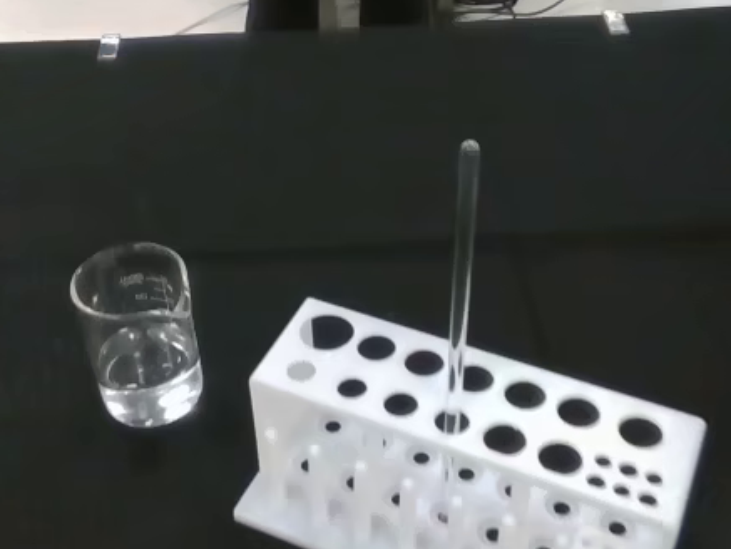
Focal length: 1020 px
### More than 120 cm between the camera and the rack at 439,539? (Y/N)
N.

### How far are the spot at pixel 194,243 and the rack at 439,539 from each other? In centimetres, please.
32.3

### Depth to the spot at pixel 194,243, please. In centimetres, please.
77.5

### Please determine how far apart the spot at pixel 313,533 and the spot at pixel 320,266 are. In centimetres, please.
23.3

